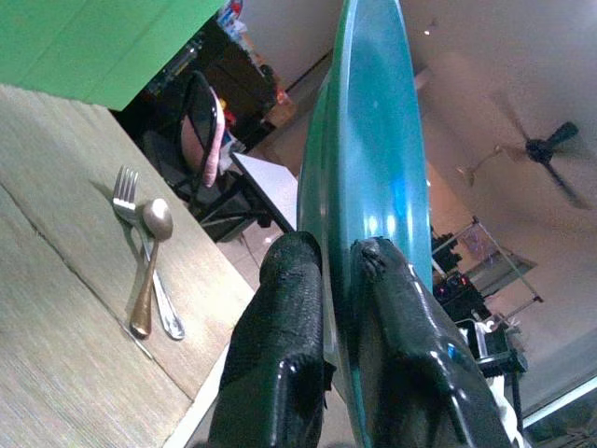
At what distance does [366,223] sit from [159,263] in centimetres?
23.9

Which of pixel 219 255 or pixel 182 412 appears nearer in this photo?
pixel 182 412

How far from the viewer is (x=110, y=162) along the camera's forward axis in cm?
40.4

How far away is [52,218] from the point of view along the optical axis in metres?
0.286

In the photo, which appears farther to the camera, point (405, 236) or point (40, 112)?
point (40, 112)

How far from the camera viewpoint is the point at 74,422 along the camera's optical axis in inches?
8.01

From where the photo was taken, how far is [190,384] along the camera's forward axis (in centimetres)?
29.7

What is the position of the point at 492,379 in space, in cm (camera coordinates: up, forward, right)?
(-11.5, 28.4, 14.0)

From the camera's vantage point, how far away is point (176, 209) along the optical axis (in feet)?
1.527

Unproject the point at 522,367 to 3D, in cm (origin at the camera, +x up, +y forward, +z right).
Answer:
(-10.7, 28.6, 16.4)

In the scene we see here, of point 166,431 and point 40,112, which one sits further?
point 40,112

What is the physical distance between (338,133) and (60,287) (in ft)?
0.800

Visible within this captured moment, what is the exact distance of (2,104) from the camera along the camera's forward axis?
0.317 meters

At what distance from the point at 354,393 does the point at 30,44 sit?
1.232 ft

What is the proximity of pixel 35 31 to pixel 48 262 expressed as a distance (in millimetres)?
191

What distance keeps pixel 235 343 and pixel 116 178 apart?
385 millimetres

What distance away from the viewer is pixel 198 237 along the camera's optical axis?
0.469m

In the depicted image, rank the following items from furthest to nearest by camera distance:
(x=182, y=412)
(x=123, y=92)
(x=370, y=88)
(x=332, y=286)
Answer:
1. (x=123, y=92)
2. (x=182, y=412)
3. (x=370, y=88)
4. (x=332, y=286)

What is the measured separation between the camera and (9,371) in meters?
0.194

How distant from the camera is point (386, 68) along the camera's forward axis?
0.659 feet

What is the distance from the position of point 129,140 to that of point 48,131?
0.415 ft

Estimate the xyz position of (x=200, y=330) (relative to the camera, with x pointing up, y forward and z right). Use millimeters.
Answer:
(-97, 350, -95)

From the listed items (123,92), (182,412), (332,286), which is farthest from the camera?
(123,92)
